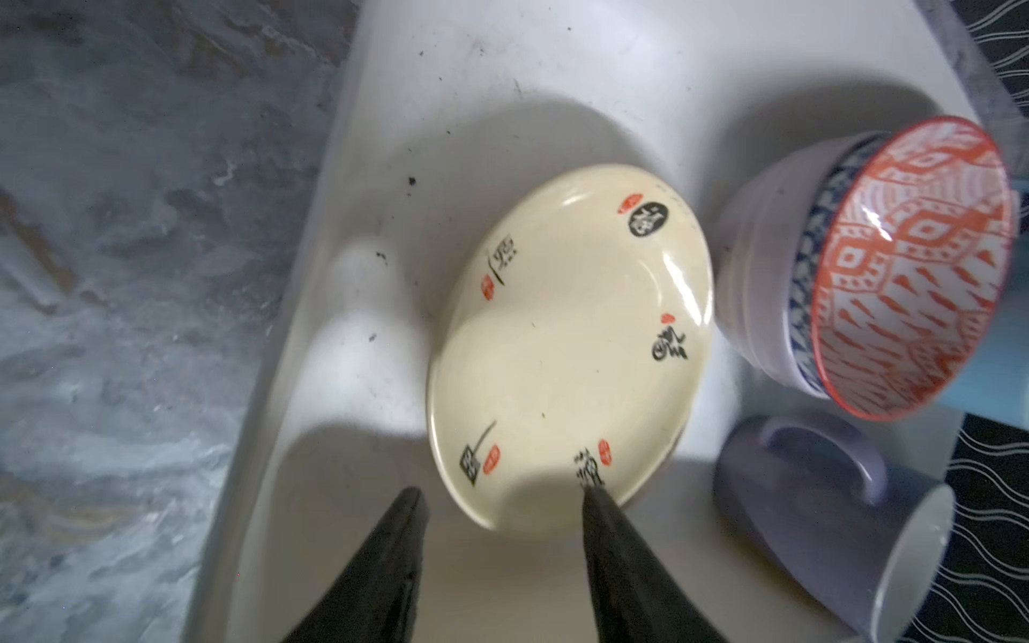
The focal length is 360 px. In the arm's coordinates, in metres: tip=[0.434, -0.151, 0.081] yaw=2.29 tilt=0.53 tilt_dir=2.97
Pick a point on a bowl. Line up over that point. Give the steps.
Bowl: pixel (569, 353)
Where the gripper would land: (455, 436)
Gap right in the picture ≈ 0.057 m
Gap up in the picture ≈ 0.020 m
Picture right, in the arm's axes = (cos(yaw), sin(yaw)) = (cos(2.29), sin(2.29)) = (-0.659, 0.752)
Picture up, in the arm's axes = (-sin(yaw), cos(yaw)) = (-0.752, -0.659)
Move = gap right · picture right + gap up · picture up = 0.057 · (-0.659, 0.752) + 0.020 · (-0.752, -0.659) = (-0.053, 0.030) m
Target = tip + move = (0.434, -0.151) + (-0.053, 0.030) = (0.381, -0.121) m
Distance to move = √((-0.053)² + 0.030²) = 0.061 m
Lined up already (within 0.02 m)? 0.061 ≥ 0.02, so no
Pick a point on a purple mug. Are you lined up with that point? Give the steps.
Purple mug: pixel (848, 518)
Where the gripper would land: (455, 436)
Gap right in the picture ≈ 0.196 m
Gap up in the picture ≈ -0.066 m
Picture right, in the arm's axes = (cos(yaw), sin(yaw)) = (cos(2.29), sin(2.29)) = (-0.659, 0.752)
Picture up, in the arm's axes = (-sin(yaw), cos(yaw)) = (-0.752, -0.659)
Move = gap right · picture right + gap up · picture up = 0.196 · (-0.659, 0.752) + (-0.066) · (-0.752, -0.659) = (-0.080, 0.191) m
Target = tip + move = (0.434, -0.151) + (-0.080, 0.191) = (0.354, 0.040) m
Distance to move = √((-0.080)² + 0.191²) = 0.207 m
Lined up (within 0.02 m)? 0.207 ≥ 0.02, so no
